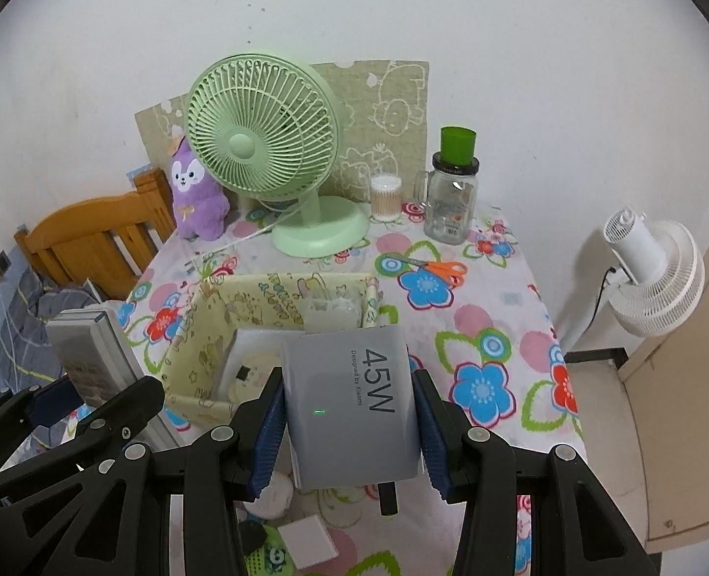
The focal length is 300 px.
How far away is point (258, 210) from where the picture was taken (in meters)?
0.613

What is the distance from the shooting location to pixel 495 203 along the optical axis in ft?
1.893

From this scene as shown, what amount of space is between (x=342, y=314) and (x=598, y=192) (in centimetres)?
66.8

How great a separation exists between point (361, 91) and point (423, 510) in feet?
1.949

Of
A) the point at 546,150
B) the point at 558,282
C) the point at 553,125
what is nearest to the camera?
the point at 553,125

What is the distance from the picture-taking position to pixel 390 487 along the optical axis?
0.316 ft

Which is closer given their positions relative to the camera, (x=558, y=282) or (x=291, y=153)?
(x=291, y=153)

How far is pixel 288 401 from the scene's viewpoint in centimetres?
9.7

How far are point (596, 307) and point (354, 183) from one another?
24.39 inches

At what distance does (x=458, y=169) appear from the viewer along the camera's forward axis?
0.389m

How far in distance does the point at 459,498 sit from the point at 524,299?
1.317 ft

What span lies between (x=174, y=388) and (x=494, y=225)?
56.1cm

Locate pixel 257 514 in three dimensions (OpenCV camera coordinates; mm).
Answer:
(-90, 210, 212)

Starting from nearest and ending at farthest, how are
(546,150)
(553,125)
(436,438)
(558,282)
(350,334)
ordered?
(436,438)
(350,334)
(553,125)
(546,150)
(558,282)

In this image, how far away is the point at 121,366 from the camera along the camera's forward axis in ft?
0.322

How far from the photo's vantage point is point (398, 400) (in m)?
0.095

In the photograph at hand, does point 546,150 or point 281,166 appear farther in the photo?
point 546,150

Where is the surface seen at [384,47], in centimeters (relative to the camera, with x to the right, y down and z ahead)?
(5.1, -39.9, 38.1)

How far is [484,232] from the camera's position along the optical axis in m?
0.507

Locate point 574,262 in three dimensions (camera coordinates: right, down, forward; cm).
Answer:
(59.5, -7.6, 65.5)

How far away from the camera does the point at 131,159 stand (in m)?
0.521

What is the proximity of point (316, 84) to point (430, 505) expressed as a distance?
43.8 centimetres
